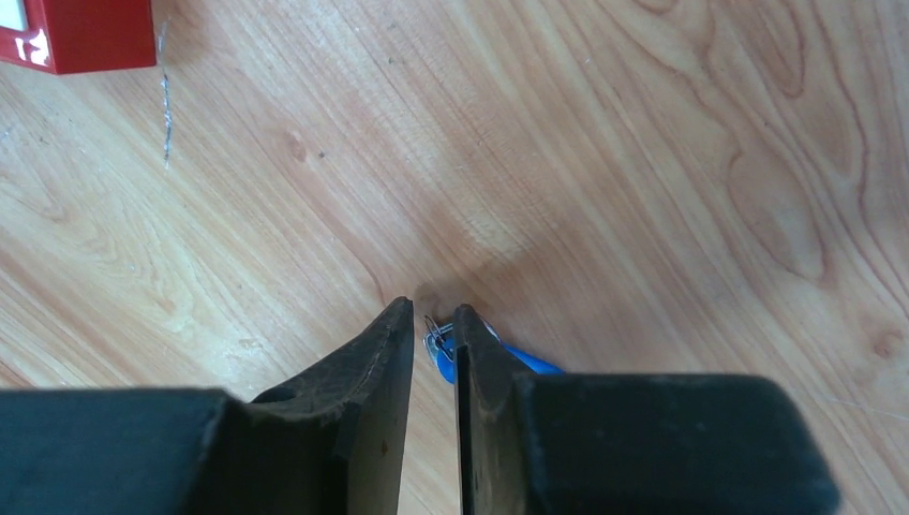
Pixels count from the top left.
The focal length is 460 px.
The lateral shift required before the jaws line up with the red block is 8.4 cm left.
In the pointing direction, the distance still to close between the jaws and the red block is 3.1 cm.
